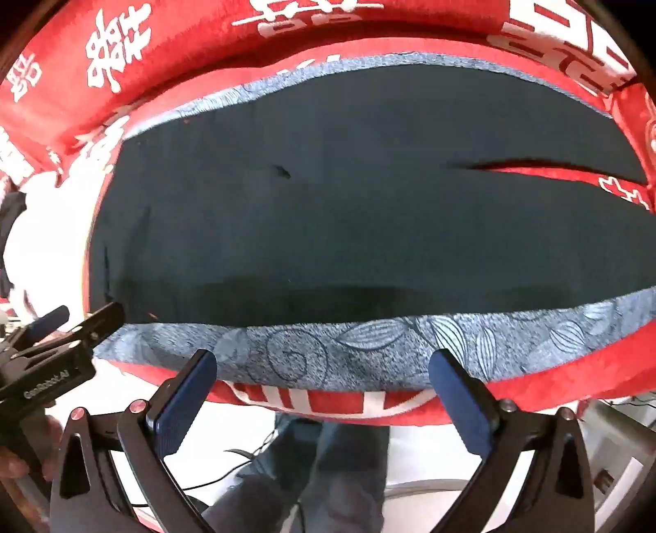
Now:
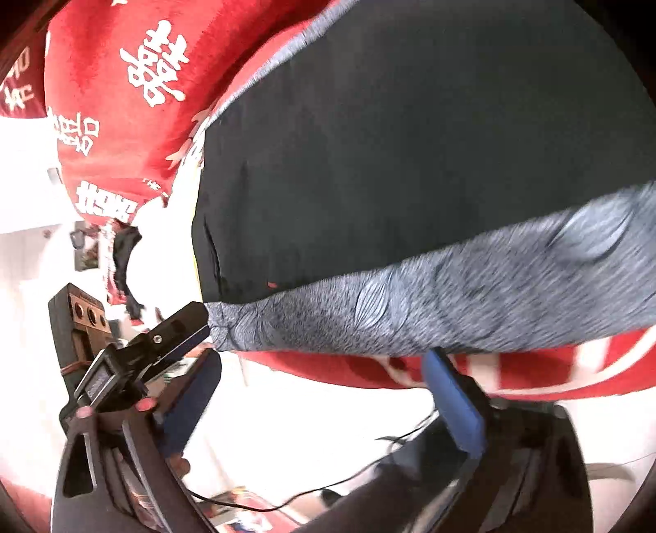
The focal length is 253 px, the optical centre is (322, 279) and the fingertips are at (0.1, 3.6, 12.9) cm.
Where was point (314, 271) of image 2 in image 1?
[186, 316]
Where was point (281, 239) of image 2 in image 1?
[166, 284]
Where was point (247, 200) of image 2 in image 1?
[145, 241]
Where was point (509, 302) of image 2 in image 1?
[311, 363]
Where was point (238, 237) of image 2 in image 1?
[130, 268]
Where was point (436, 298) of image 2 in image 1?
[266, 352]
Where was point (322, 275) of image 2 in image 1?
[193, 321]
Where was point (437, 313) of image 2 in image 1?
[266, 361]
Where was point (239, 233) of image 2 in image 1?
[131, 265]
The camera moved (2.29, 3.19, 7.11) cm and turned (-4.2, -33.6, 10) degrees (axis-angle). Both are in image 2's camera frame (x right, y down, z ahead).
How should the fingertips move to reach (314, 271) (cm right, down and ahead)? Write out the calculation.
In image 1: (186, 316)
Lens distortion: too large to triangulate
Depth ≈ 16.9 cm
Right of the camera = (x − centre x) × depth ÷ focal length = (314 − 322) × 16.9 ÷ 253 = -0.5 cm
Down from the camera = (y − centre y) × depth ÷ focal length = (271 − 279) × 16.9 ÷ 253 = -0.5 cm
Offset = (right, down, depth) − fingertips = (-0.5, -0.5, 16.9) − (0.1, 3.6, 12.9) = (-0.6, -4.1, 4.0) cm
If I closed now, would that point be between the fingertips? no
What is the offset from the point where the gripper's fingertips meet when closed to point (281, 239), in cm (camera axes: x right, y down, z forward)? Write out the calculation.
In image 1: (166, 284)
Lens distortion: too large to triangulate
Depth ≈ 18.6 cm
Right of the camera = (x − centre x) × depth ÷ focal length = (281 − 322) × 18.6 ÷ 253 = -3.0 cm
Down from the camera = (y − centre y) × depth ÷ focal length = (239 − 279) × 18.6 ÷ 253 = -2.9 cm
Offset = (right, down, depth) − fingertips = (-3.0, -2.9, 18.6) − (0.1, 3.6, 12.9) = (-3.1, -6.5, 5.7) cm
If I closed now, would that point be between the fingertips? no
